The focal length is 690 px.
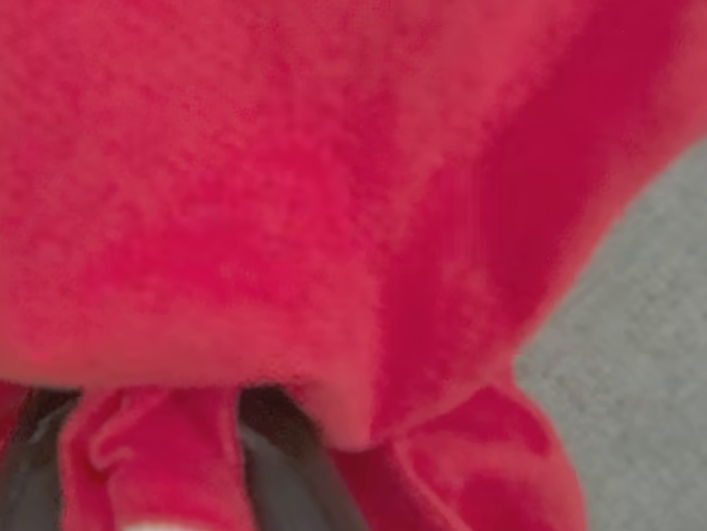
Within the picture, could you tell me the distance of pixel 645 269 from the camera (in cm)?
13.4

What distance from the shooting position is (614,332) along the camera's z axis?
0.132 meters

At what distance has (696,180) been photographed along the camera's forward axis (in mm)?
138

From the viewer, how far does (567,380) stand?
0.129 metres

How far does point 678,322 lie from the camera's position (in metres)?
0.137

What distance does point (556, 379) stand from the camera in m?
0.128

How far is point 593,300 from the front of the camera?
13.0cm
